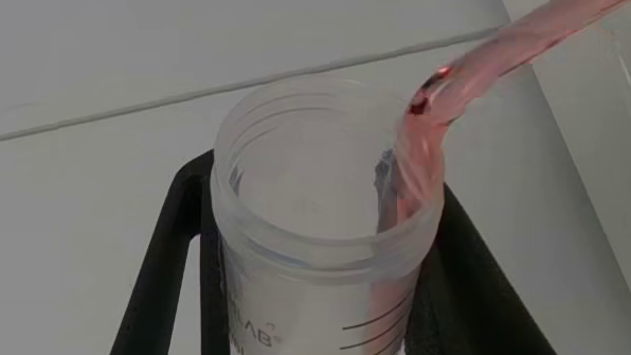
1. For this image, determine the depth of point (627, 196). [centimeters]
36.5 centimeters
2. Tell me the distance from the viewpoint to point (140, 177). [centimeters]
39.9 centimeters
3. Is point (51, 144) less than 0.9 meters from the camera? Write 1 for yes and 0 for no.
1
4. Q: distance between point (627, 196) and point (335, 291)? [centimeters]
30.9 centimeters
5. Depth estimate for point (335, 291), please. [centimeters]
9.8 centimeters
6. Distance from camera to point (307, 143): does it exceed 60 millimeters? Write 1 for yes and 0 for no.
1
